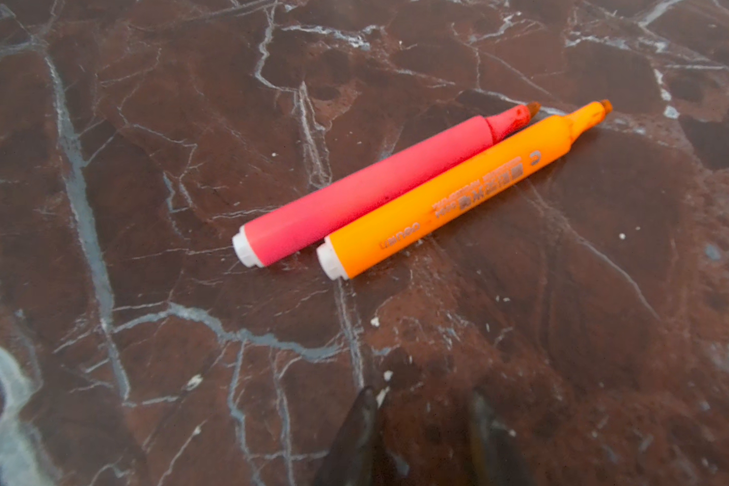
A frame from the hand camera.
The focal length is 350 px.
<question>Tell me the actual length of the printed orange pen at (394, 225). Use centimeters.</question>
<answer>12 centimeters.</answer>
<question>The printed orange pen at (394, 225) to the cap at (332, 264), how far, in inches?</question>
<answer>1 inch.</answer>
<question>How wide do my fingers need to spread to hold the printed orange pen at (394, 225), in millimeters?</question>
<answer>15 millimeters.</answer>
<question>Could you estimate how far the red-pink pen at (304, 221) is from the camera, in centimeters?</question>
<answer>12 centimeters.</answer>
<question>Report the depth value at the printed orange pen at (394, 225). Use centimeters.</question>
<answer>12 centimeters.</answer>
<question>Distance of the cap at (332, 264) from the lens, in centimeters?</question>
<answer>11 centimeters.</answer>
